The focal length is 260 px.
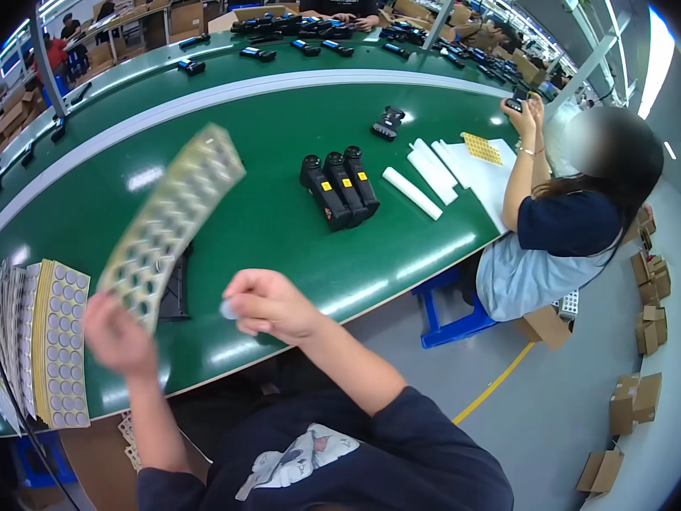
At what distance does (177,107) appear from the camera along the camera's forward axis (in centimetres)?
56.0

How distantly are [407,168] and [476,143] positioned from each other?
1.142 ft

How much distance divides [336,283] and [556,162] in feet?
3.740

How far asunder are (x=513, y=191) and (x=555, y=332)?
1.055 meters

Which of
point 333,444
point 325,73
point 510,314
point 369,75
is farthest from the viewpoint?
point 369,75

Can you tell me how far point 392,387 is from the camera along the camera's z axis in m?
0.368

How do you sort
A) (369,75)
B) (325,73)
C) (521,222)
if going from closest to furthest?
(521,222), (325,73), (369,75)

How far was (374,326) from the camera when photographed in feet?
3.770

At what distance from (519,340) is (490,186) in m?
1.269

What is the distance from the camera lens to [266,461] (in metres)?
0.326

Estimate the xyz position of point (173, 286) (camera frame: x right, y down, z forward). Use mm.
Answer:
(-286, 51, 380)

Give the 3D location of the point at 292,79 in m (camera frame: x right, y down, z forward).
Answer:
(-0.163, -0.608, 0.739)

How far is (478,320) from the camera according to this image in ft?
2.920

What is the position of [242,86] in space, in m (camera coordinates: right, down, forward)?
(-0.306, -0.534, 0.652)

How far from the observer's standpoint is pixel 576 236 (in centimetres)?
44.4

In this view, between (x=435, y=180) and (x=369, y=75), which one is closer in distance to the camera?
(x=435, y=180)

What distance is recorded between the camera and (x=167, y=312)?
0.364m

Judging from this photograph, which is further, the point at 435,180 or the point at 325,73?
the point at 325,73

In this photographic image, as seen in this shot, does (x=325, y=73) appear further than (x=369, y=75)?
No

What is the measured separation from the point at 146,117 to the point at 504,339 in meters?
1.992

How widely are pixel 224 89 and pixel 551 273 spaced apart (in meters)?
1.110

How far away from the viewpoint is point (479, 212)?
2.224ft

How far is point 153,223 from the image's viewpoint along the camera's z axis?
11.16 inches
